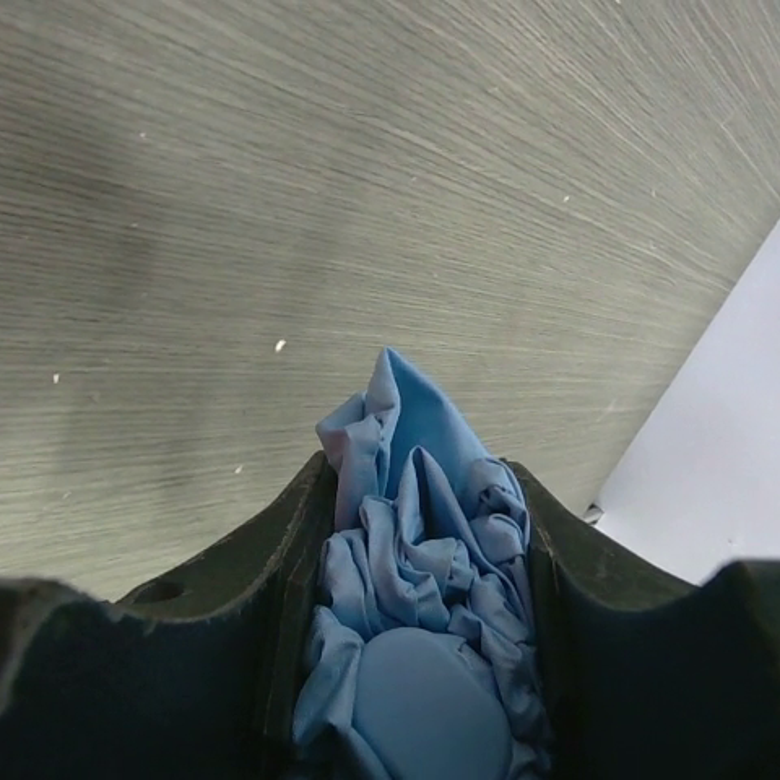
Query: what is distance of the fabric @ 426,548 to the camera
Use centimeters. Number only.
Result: 10.5
